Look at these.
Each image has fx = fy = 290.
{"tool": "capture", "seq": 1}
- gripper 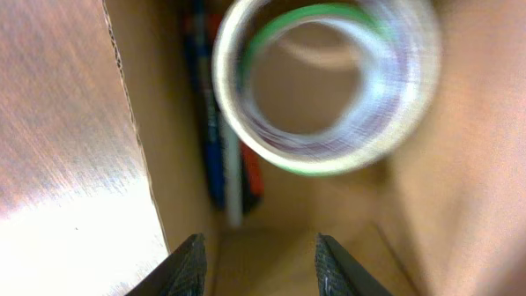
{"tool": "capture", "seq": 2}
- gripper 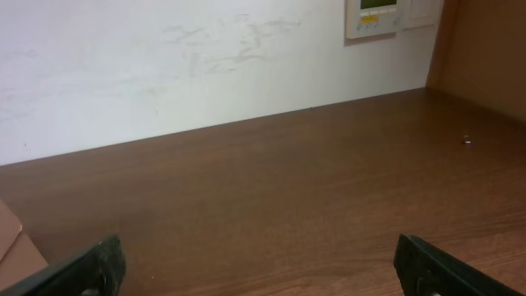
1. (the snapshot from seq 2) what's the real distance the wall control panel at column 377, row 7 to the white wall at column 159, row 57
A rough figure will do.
About 45 centimeters apart.
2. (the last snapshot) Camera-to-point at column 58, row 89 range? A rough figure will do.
Maybe 53 centimeters.
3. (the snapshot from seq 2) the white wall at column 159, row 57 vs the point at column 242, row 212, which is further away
The more distant is the white wall at column 159, row 57.
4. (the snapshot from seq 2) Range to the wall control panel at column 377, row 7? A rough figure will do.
Looks like 59 centimeters.
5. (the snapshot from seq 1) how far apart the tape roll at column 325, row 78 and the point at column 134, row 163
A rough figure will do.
My estimate is 15 centimeters.
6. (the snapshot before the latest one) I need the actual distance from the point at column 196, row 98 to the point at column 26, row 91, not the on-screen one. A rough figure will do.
~12 centimeters
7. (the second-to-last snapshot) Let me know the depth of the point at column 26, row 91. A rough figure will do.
I'd estimate 20 centimeters.
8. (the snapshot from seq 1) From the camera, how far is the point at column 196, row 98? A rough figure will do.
Its depth is about 20 centimeters.
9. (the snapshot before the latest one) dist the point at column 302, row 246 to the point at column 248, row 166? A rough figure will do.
About 8 centimeters, straight-line.
